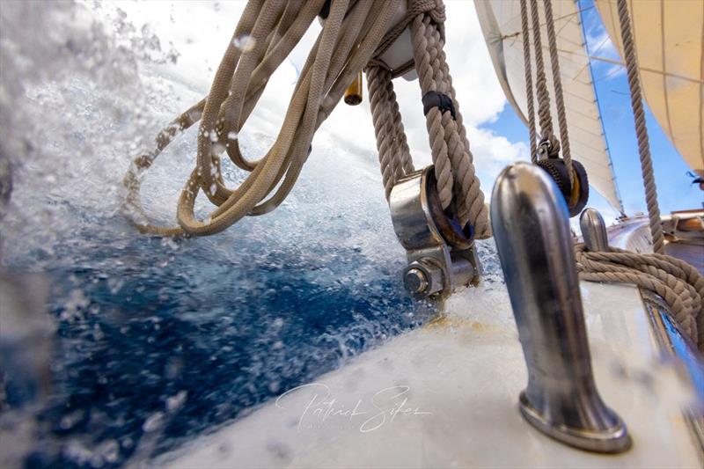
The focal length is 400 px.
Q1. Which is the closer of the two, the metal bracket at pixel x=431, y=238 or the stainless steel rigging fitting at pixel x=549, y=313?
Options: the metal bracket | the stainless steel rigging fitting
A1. the stainless steel rigging fitting

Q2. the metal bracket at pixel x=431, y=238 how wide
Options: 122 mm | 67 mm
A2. 67 mm

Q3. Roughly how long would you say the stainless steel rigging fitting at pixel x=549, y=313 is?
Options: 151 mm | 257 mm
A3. 151 mm

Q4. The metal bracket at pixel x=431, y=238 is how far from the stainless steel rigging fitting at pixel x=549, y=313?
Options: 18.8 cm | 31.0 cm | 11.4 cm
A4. 18.8 cm

